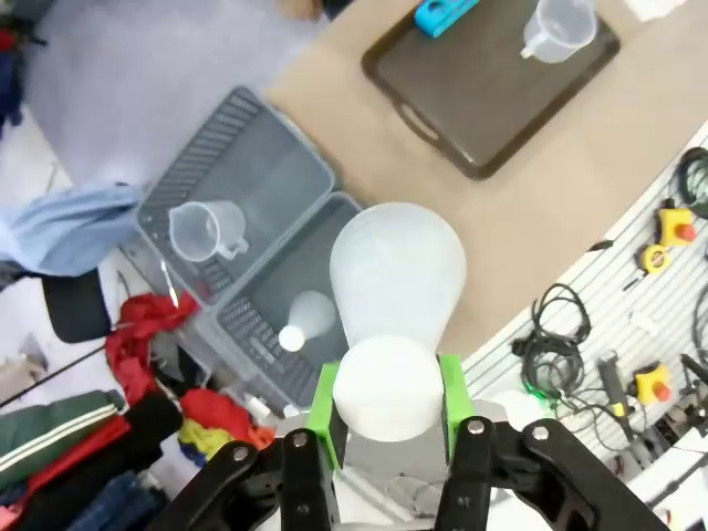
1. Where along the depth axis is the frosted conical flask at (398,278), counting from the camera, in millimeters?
Approximately 178 mm.
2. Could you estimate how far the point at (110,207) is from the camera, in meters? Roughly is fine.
Approximately 1.42 m.
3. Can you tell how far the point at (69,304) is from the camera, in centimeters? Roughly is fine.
Approximately 147 cm.
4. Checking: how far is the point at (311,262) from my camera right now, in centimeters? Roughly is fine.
Approximately 71 cm.
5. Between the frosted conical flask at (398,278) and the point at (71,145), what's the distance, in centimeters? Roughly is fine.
Approximately 240 cm.
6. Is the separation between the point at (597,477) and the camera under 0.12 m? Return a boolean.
True
